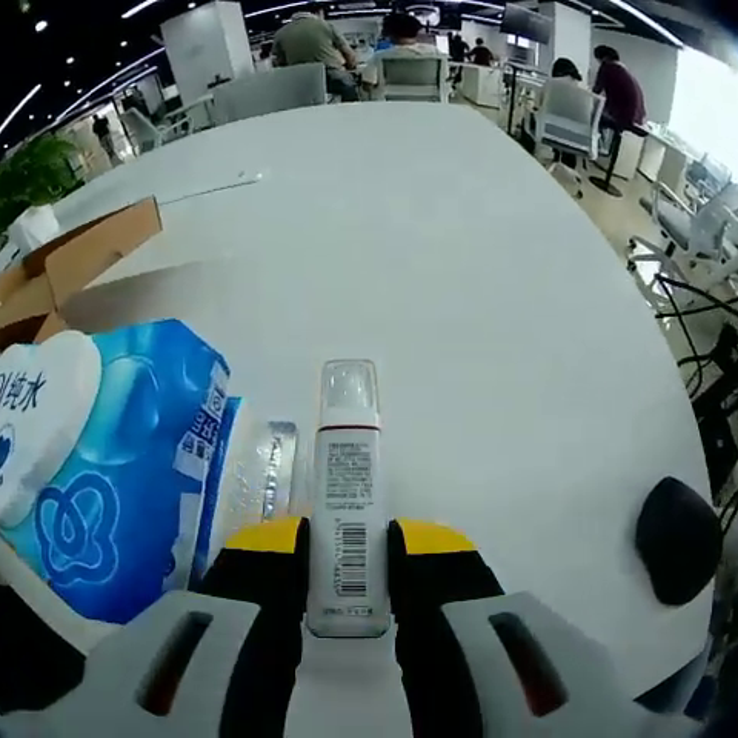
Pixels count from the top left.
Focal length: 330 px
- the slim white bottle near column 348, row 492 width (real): 2.3 cm.
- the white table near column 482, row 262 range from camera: 25.2 cm.
